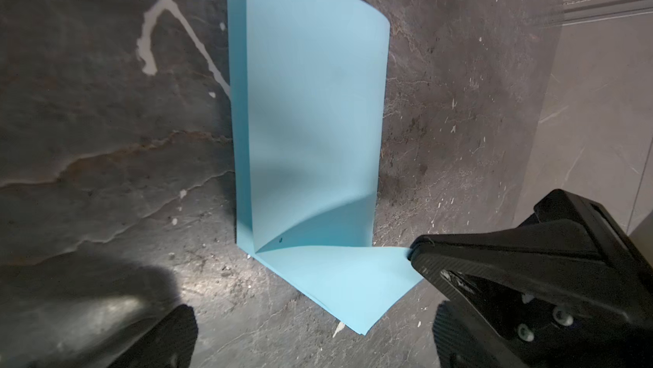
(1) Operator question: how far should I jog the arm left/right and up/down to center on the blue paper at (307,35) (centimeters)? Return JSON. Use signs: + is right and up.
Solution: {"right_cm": -0.2, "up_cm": 8.7}
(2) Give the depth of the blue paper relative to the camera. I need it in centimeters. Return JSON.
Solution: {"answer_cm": 11.6}
